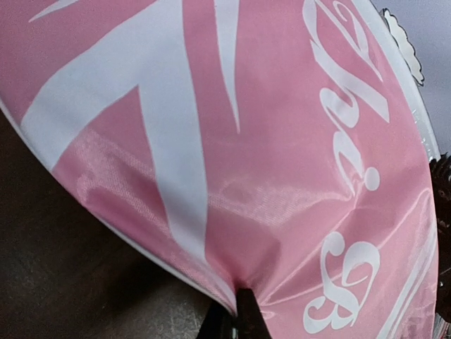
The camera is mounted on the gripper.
The left-right offset of the pink fabric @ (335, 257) with respect to the end effector is 6.3 centimeters right.
Depth-wise, along the approach, the pink fabric lies in front of the fingers by 3.6 centimeters.
